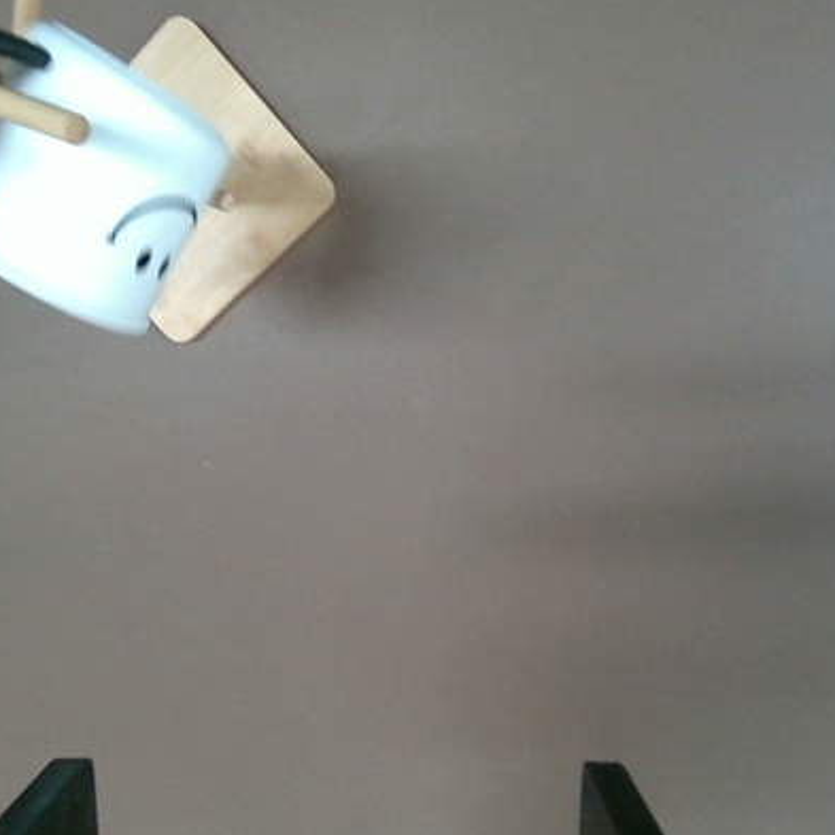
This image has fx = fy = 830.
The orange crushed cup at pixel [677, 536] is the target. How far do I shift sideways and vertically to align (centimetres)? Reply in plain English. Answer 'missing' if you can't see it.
missing
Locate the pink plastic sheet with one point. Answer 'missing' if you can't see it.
missing
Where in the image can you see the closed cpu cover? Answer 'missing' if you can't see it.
missing
